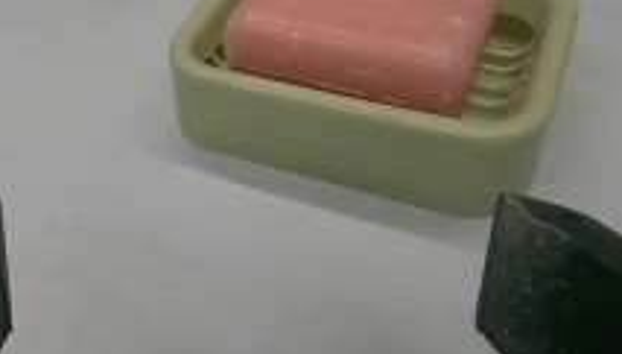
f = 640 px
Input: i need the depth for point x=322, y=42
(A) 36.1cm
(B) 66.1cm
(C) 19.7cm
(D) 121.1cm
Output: (C)
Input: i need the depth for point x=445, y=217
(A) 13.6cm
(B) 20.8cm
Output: (B)
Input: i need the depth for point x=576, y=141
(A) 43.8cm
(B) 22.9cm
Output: (B)
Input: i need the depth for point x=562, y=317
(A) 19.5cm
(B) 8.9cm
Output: (B)
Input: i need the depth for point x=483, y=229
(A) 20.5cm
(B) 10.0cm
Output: (A)
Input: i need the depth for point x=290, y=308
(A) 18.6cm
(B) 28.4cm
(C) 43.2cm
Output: (A)
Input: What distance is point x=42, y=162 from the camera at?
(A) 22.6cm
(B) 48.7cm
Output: (A)
